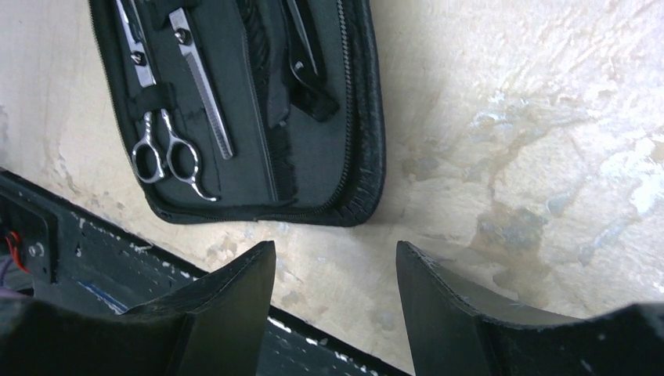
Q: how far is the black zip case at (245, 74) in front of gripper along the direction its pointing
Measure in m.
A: Around 0.080 metres to go.
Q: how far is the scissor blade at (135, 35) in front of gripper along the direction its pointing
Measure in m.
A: Around 0.131 metres to go.
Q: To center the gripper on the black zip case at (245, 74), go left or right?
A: The answer is left.
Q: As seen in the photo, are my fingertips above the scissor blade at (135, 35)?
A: No.
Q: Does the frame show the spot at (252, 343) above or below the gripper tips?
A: In the frame, the spot at (252, 343) is below the gripper tips.
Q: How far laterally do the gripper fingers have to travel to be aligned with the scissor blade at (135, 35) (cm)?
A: Maybe 12.4 centimetres to the left.
